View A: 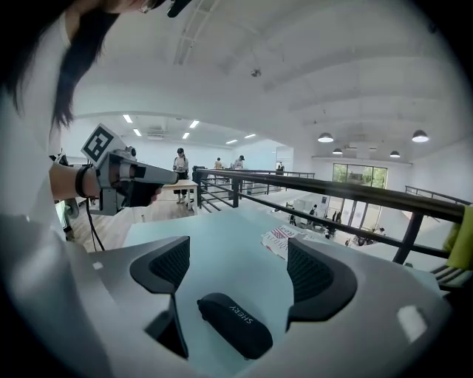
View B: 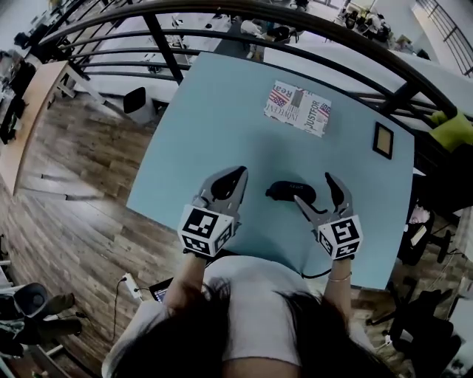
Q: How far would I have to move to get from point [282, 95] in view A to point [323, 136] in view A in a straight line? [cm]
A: Best guess: 177 centimetres.
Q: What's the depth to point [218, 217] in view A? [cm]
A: Somewhere near 68 centimetres.
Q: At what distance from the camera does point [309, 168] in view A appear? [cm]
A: It's roughly 561 centimetres from the lens.
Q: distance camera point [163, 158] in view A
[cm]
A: Roughly 553 centimetres.
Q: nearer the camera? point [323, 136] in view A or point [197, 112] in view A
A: It looks like point [197, 112] in view A is nearer.
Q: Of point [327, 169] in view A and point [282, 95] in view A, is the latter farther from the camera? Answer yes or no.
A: no
